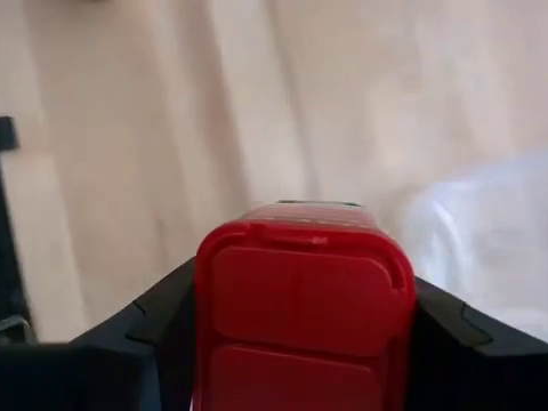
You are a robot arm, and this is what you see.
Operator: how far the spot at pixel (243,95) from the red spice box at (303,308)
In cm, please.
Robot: 21.7 centimetres.
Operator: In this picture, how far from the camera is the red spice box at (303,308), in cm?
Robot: 7.7 centimetres.
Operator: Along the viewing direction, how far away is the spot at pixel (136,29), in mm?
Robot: 269 millimetres.
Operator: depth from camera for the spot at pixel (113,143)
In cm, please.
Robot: 26.9 centimetres.
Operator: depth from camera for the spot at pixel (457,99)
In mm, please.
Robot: 264 millimetres.
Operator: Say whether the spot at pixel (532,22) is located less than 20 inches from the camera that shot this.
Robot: Yes.
